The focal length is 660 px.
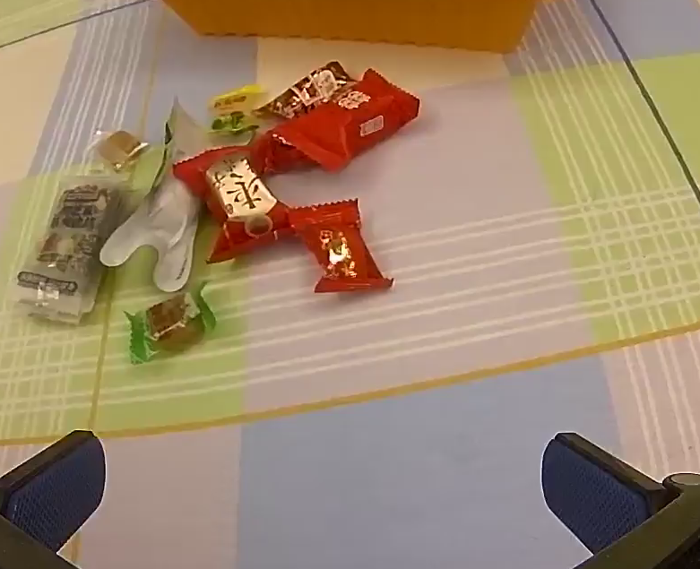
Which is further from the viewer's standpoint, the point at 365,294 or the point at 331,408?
the point at 365,294

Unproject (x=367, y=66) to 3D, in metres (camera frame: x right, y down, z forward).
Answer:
(0.011, -0.128, 0.381)

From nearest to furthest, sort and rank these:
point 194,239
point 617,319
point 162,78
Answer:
point 617,319
point 194,239
point 162,78

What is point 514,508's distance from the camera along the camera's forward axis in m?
0.234

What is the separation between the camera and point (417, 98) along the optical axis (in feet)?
1.182

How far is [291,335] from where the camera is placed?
0.951 feet

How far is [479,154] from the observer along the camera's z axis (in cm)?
33.0

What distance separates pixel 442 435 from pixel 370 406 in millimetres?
31

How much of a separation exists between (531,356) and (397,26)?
21.0 cm

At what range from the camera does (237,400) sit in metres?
0.276

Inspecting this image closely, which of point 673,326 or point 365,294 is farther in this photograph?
point 365,294

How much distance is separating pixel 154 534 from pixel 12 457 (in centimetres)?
8.5

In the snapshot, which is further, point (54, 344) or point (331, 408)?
point (54, 344)

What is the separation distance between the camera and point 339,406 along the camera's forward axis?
268 mm

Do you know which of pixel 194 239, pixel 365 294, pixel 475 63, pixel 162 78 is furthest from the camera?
pixel 162 78

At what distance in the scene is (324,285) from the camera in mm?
285

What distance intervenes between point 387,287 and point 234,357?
7.3 cm

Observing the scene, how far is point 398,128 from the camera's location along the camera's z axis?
34.2cm

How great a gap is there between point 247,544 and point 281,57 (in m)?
0.288

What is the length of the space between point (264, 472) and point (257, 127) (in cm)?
19.4

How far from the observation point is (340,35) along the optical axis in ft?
1.279

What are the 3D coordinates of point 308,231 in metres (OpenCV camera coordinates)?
(-0.018, -0.023, 0.296)

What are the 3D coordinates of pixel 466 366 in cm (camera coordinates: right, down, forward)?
(4.7, 3.3, 26.8)
